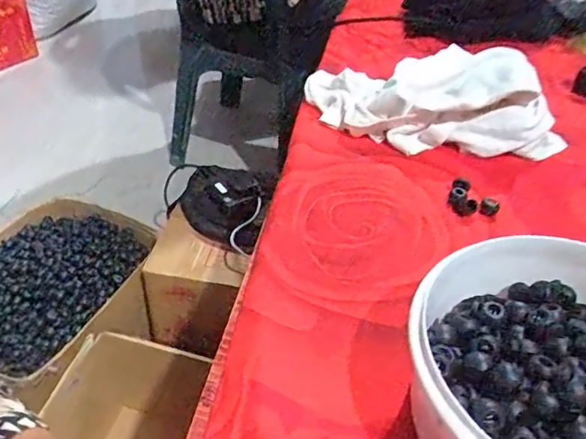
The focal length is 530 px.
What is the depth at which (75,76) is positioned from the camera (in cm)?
173.9

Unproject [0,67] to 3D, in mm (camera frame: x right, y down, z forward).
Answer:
(-864, -448, 1554)

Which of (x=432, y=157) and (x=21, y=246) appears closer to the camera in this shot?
(x=432, y=157)

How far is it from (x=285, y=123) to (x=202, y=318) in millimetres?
603

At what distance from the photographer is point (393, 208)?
17.36 inches

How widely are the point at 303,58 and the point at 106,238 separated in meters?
0.506

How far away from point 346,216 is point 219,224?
0.427 metres

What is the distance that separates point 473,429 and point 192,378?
64.4cm

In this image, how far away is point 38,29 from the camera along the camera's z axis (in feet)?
5.556

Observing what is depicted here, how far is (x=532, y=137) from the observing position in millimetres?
490

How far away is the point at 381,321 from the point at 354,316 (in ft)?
0.059

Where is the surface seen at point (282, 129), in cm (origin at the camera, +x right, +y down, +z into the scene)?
(-2.5, -21.7, 127.6)

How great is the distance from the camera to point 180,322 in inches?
32.06

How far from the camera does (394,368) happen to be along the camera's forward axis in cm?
32.1

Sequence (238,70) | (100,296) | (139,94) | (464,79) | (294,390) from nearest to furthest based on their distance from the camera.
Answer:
(294,390), (464,79), (100,296), (238,70), (139,94)

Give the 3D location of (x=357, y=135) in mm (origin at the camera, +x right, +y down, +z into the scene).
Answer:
(64, -84, 525)

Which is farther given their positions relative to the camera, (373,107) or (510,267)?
(373,107)

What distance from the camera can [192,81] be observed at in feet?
3.986

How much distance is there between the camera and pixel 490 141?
19.53 inches

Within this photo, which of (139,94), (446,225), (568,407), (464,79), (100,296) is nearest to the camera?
(568,407)

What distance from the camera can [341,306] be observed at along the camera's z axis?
361 mm

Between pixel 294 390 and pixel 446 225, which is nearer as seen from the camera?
pixel 294 390

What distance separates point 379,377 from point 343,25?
561 millimetres
